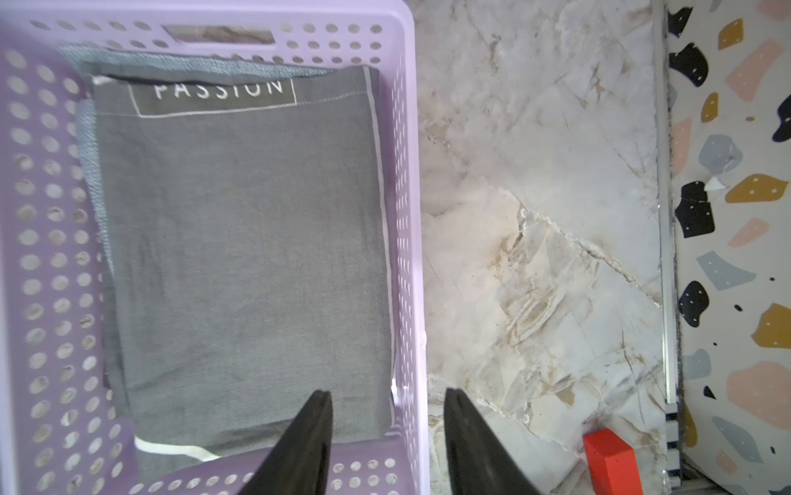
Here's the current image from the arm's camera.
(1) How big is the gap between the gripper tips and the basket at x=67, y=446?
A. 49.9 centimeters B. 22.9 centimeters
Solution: B
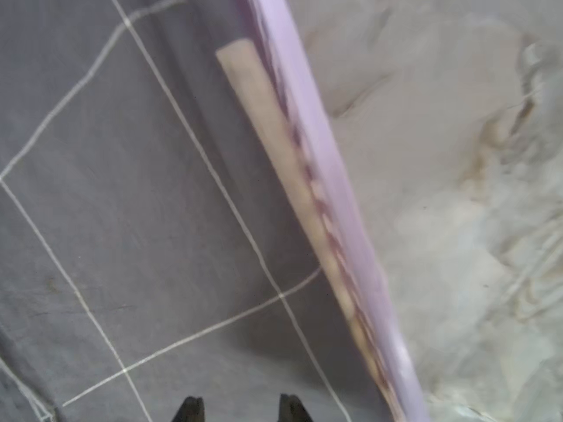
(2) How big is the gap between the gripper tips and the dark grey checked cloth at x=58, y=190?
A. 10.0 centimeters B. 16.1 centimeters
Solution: A
